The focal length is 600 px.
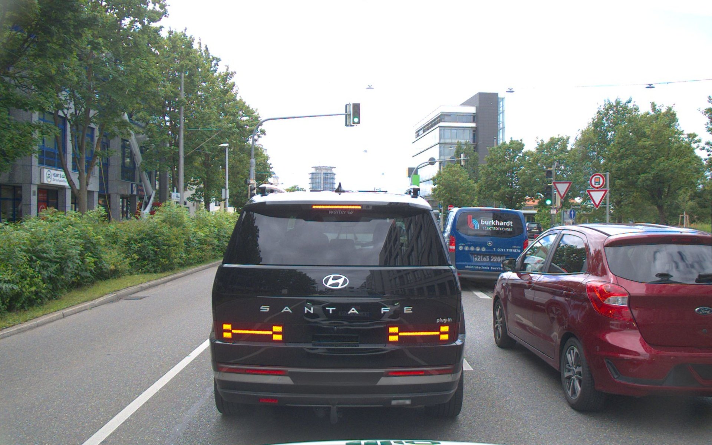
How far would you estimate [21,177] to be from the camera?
29405 mm

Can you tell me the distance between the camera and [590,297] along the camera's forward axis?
5.00m

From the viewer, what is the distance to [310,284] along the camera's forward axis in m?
3.73

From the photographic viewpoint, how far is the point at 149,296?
1283 centimetres

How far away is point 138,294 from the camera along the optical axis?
13.3m

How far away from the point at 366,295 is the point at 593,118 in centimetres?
6303

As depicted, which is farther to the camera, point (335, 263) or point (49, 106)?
point (49, 106)

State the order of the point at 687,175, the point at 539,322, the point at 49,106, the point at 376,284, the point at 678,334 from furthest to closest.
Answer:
1. the point at 687,175
2. the point at 49,106
3. the point at 539,322
4. the point at 678,334
5. the point at 376,284

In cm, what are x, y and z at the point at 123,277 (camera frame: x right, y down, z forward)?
(-576, 136, 1445)

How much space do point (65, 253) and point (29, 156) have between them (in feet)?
31.3

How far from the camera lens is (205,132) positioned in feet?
135

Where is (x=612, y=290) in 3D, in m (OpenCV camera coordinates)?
(1.92, 0.52, 4.59)

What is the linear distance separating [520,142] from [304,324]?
6364cm

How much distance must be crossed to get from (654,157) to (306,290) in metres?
46.0

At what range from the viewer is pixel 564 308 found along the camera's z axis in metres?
5.35

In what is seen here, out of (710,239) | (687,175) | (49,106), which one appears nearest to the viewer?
(710,239)

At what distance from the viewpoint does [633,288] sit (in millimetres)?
4484

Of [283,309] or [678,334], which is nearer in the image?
[283,309]

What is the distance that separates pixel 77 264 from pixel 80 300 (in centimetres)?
114

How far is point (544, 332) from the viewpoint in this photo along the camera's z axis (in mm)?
5946

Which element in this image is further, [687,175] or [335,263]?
[687,175]

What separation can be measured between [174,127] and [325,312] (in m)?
40.9

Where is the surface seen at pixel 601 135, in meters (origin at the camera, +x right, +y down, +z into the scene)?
(24.33, -8.11, 60.71)
